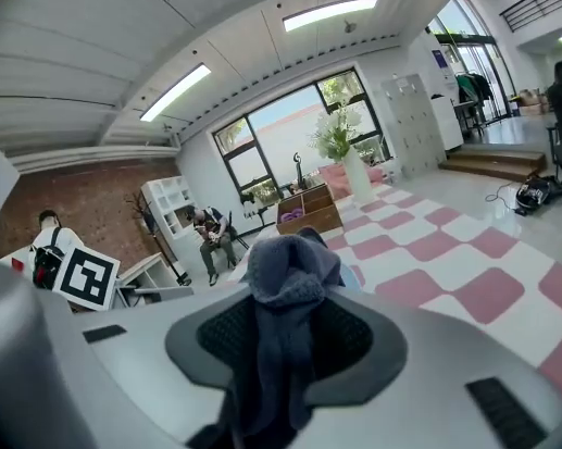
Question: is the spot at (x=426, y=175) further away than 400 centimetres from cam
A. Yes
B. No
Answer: B. No

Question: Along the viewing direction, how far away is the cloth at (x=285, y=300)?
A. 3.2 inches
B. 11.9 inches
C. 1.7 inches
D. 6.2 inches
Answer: A. 3.2 inches

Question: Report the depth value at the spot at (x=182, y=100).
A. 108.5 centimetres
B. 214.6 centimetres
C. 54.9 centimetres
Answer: B. 214.6 centimetres

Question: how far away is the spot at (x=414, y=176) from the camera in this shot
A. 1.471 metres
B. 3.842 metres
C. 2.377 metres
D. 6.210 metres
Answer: C. 2.377 metres

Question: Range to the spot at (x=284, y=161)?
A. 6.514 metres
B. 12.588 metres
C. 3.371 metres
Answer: C. 3.371 metres

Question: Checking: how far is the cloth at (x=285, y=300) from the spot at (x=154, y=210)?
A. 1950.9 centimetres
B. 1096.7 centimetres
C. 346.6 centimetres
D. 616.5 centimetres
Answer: C. 346.6 centimetres

